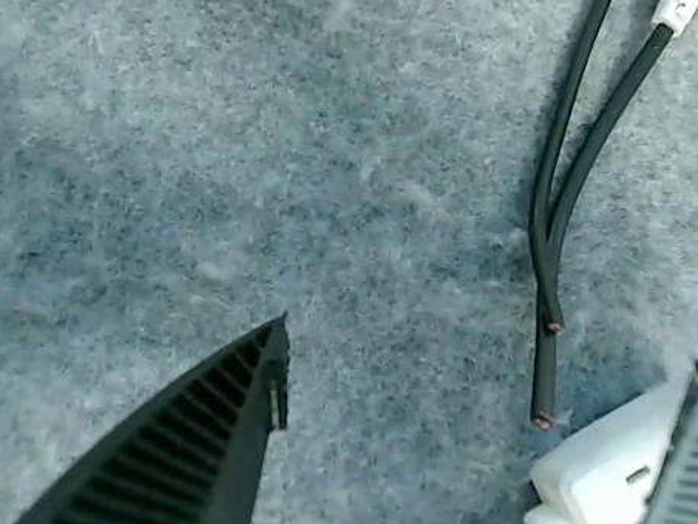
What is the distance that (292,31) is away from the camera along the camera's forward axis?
25.3cm

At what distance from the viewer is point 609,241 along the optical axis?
25.9cm

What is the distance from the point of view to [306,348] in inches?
9.40

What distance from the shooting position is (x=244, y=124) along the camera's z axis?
0.831 ft

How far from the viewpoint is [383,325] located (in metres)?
0.245

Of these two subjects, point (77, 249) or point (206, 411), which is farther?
point (77, 249)

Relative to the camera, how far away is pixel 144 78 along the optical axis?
0.840 feet

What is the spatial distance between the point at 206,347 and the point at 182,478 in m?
0.143

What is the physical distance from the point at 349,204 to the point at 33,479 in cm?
14.1

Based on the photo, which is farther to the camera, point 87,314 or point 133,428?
point 87,314

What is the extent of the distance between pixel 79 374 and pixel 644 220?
20.9 cm

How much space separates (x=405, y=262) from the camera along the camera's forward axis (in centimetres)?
25.0

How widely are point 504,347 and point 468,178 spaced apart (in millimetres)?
62

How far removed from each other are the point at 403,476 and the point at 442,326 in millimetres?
52

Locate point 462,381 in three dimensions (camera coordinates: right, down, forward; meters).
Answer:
(0.040, 0.041, 0.246)

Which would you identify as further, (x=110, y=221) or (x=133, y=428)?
(x=110, y=221)

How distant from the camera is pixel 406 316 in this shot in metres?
0.247

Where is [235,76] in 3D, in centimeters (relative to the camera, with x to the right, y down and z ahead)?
(-4.2, -6.8, 25.5)

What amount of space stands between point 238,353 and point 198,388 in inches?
0.54

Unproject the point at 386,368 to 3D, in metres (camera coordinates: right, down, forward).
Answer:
(0.013, 0.037, 0.242)

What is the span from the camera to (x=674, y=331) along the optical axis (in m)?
0.255
